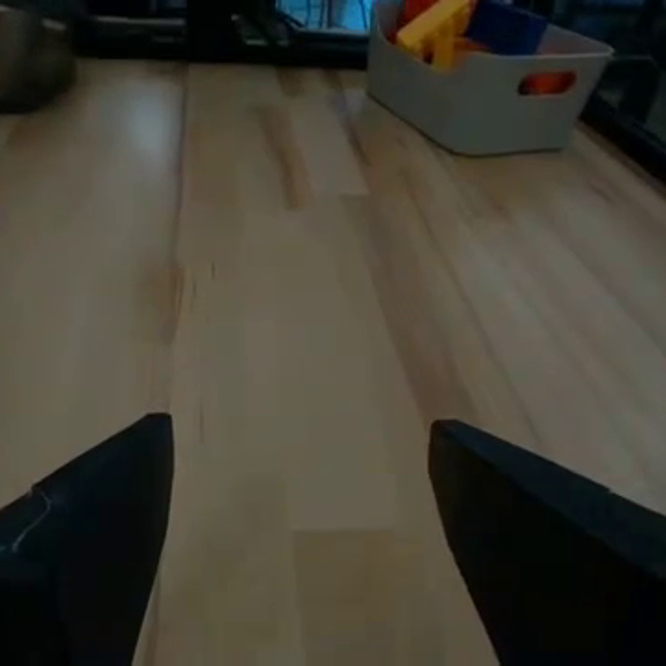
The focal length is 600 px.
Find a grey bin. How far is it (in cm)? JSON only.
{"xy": [465, 108], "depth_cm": 47.6}
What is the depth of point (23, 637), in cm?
5.1
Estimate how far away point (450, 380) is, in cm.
28.8
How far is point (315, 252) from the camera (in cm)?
36.8
